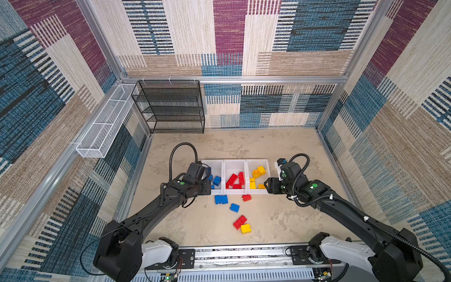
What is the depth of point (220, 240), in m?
0.795
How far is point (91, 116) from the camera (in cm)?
74.2
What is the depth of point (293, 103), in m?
1.125
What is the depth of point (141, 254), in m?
0.439
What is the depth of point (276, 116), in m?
1.210
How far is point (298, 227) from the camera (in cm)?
82.8
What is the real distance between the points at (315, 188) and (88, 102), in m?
0.930
